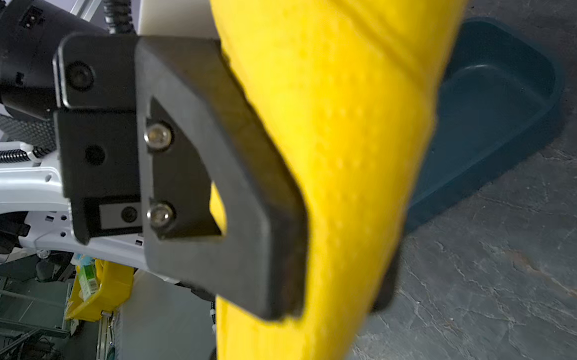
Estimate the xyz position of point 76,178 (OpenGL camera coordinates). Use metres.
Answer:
(-0.069, 0.001, -0.101)

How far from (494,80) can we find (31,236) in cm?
54.9

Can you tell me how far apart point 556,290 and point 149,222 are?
35.2cm

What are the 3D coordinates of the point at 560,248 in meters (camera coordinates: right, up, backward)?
(0.231, -0.055, -0.327)

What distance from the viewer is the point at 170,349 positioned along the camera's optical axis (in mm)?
618

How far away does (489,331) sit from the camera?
1.096ft

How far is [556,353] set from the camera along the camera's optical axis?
0.987ft

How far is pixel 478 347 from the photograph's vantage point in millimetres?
334

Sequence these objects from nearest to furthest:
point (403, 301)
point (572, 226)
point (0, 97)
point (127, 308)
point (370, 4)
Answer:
1. point (370, 4)
2. point (0, 97)
3. point (572, 226)
4. point (403, 301)
5. point (127, 308)

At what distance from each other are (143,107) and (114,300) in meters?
0.847

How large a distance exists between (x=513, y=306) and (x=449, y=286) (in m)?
0.054

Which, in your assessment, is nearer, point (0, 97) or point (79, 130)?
point (79, 130)

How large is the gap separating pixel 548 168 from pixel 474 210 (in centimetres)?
7.1

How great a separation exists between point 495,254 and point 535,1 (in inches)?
11.42

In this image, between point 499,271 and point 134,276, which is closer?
point 499,271

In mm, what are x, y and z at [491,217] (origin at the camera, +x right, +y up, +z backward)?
(201, -35, -371)

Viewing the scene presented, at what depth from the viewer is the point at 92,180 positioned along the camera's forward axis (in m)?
0.103

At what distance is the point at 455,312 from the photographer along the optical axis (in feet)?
1.171

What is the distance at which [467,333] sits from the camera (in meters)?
0.343

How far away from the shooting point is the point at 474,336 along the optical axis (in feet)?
1.114

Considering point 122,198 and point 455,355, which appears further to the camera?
point 455,355

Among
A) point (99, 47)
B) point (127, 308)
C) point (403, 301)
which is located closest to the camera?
point (99, 47)

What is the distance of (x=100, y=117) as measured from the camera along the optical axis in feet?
0.321
